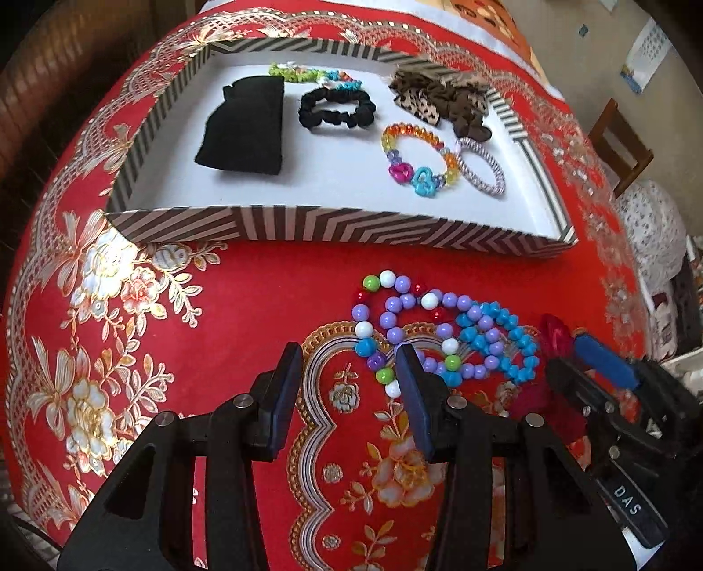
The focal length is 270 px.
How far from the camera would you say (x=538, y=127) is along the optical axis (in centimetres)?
29.4

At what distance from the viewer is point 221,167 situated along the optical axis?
14.2cm

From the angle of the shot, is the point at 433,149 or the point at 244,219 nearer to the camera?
the point at 244,219

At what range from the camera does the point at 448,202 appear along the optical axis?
0.600 ft

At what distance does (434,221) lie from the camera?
13.0 centimetres

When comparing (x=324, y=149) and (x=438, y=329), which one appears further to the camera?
(x=324, y=149)

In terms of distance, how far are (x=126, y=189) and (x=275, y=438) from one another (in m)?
0.154

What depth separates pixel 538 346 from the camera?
0.543 feet

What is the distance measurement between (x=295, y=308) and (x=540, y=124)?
1.534ft

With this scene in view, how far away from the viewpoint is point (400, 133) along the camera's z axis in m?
0.196

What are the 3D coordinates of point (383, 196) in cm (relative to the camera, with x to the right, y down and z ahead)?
(2.3, -6.1, 17.2)

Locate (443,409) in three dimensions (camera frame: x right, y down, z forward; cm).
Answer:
(2.9, 3.7, 7.4)

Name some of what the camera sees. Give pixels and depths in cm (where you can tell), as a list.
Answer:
- wooden chair (624, 145)
- black pouch (244, 128): 13.3 cm
- striped tray (343, 226): 13.4 cm
- leopard scrunchie (440, 99): 20.9 cm
- black scrunchie (336, 110)
- rainbow bracelet (418, 158)

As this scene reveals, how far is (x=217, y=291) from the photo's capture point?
13.5cm

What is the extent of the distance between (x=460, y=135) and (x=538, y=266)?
137mm

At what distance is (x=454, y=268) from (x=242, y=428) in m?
0.152

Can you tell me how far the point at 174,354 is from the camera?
12.0 centimetres

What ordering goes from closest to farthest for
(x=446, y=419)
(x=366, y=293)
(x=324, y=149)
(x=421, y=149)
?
(x=446, y=419) → (x=366, y=293) → (x=324, y=149) → (x=421, y=149)
